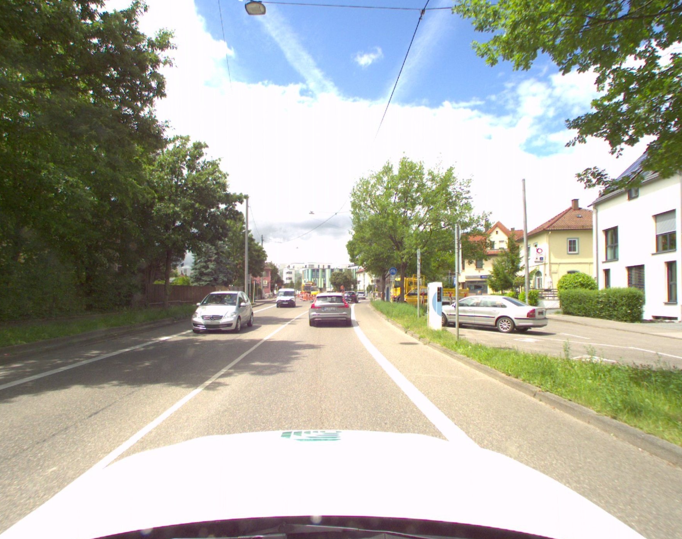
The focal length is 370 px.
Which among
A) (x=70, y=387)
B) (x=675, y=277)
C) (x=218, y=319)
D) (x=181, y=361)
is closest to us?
(x=70, y=387)

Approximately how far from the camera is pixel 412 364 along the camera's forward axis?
7.80 meters

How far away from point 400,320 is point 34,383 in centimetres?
1283

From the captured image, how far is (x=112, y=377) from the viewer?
20.7 ft

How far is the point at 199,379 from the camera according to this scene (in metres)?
6.30

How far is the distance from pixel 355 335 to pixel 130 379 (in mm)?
7814

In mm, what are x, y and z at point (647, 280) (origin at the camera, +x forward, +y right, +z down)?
(24247, 18070, 711)

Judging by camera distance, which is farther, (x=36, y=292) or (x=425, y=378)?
(x=36, y=292)

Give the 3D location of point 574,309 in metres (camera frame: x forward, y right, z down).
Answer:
(26.22, 15.14, 2.70)

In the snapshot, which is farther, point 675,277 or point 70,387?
point 675,277

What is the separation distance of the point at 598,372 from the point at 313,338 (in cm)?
750

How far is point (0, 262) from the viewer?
12.9m

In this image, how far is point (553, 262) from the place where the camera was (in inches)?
1460

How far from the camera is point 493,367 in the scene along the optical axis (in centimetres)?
702

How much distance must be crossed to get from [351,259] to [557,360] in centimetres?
3886

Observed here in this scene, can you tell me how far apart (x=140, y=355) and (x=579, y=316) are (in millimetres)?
25075

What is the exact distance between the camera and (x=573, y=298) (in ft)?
85.8

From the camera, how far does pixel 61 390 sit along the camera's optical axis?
5.45 meters

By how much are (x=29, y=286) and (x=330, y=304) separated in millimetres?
12428

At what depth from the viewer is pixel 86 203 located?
1015 centimetres

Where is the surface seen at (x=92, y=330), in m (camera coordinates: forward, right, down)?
(11.35, -8.15, 1.96)

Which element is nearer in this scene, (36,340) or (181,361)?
(181,361)

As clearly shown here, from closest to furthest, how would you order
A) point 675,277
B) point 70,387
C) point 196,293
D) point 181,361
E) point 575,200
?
point 70,387 < point 181,361 < point 675,277 < point 196,293 < point 575,200
